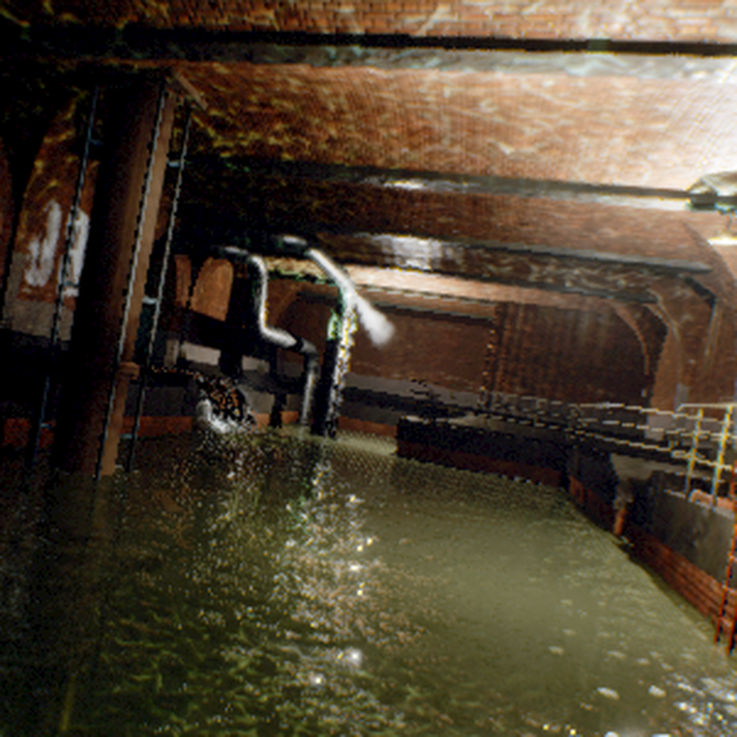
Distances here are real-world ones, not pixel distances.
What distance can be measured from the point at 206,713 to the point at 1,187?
10254 mm

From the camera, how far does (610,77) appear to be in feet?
28.4

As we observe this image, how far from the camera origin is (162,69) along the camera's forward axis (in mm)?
10647

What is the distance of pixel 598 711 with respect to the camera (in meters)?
15.2

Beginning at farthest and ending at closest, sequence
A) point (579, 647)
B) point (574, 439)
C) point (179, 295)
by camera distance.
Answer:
point (574, 439)
point (179, 295)
point (579, 647)

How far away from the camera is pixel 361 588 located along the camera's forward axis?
23.5 m

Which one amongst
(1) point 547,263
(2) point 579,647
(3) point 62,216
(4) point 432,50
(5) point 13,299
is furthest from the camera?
(1) point 547,263

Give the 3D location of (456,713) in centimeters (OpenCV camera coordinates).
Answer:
(153, 661, 1561)

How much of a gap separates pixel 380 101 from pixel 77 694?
34.0 feet

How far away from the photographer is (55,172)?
14.5 metres

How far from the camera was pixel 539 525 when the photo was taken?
25267 mm

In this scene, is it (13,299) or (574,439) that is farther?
(574,439)

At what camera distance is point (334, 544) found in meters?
28.7

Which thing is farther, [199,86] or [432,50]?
[199,86]

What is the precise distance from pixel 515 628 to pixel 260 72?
16401 mm

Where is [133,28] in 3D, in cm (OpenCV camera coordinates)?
(-275, -396, 876)

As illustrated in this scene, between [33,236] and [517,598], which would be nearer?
[33,236]

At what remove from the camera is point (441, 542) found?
2556 cm

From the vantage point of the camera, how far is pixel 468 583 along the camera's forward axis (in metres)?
25.0

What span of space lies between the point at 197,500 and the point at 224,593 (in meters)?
3.53

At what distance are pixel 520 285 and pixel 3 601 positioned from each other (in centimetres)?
1598

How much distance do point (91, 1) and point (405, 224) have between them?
34.1ft

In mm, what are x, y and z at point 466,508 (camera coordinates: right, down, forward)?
(2793, 4353, 25526)
